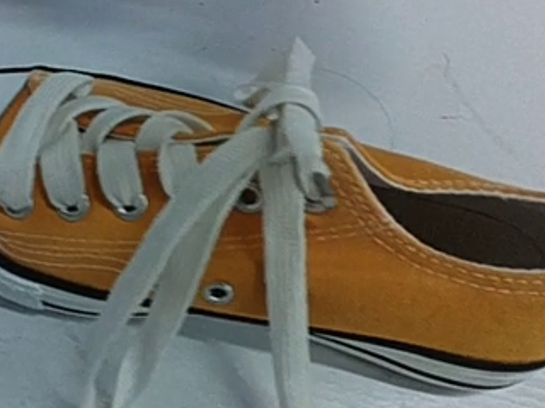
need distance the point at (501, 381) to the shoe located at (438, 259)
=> about 56 mm
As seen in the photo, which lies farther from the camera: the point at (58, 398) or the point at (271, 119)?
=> the point at (58, 398)
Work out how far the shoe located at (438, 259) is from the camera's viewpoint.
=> about 151 mm
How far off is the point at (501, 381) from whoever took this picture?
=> about 172 mm
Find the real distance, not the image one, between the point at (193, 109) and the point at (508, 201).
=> about 104 mm
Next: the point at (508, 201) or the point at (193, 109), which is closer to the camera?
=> the point at (508, 201)
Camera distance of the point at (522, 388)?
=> about 193 mm
